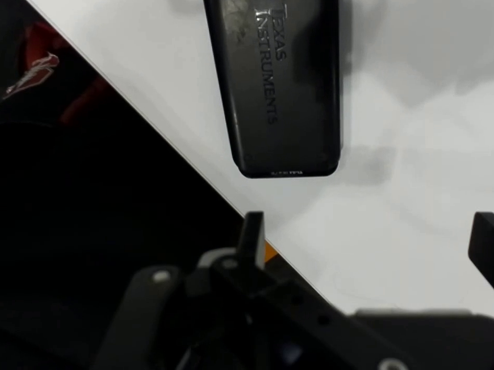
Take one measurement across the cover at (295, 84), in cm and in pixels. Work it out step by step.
True size ~ 8.4 cm
Opposite edges: (219, 86), (340, 84)
Apparent size = sqrt((340 - 219)**2 + (86 - 84)**2) = 121 px
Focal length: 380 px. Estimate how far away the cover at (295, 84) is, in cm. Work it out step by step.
Depth = focal length * true size / apparent size = 380 * 8.4 / 121 = 26.4 cm
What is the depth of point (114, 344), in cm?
8.3
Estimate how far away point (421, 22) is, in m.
0.256
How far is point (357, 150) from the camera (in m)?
0.314
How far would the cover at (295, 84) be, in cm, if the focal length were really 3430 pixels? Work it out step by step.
Depth = focal length * true size / apparent size = 3430 * 8.4 / 121 = 238.1 cm
